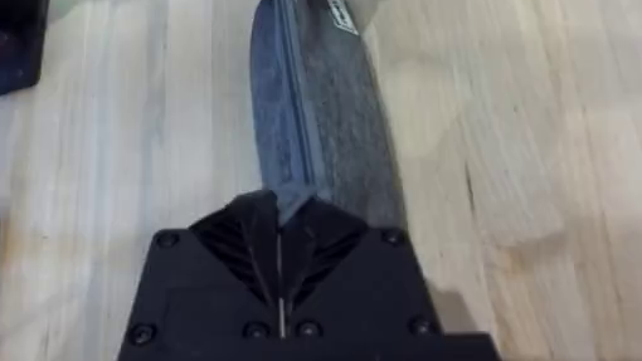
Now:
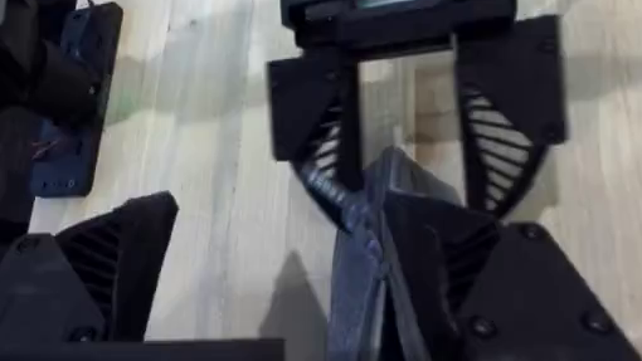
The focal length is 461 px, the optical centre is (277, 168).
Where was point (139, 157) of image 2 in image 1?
[80, 42]
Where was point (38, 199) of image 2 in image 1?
out of view
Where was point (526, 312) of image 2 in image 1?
on the gripper
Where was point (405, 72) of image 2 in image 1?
out of view
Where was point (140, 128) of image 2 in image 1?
[79, 17]
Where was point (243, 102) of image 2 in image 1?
out of view
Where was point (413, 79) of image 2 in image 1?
out of view
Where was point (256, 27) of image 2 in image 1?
out of view
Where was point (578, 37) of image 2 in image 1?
out of view
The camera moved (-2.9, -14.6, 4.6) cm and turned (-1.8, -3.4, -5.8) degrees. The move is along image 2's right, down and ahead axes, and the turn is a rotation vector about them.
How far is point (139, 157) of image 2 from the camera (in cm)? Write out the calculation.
Same point in image 1: (80, 42)
Lens distortion: small
Corrected for the turn = (80, 42) rotated by (1.8, 3.4, 5.8) degrees = (124, 12)
Disparity in y = 12 - 157 = -145 px
Pixels from centre = 12 - 168 = -156 px
Depth = (focal length · move down - pixels from centre · move ahead) / disparity = (461 · (-14.6) - (-156) · 4.6) / (-145) = (-6730.6 - (-717.6)) / (-145) = -6013 / (-145) = 41.5 cm
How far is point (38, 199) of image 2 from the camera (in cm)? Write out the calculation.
Same point in image 1: out of view, so can't triangulate
Depth by eye ≈ 44.7 cm
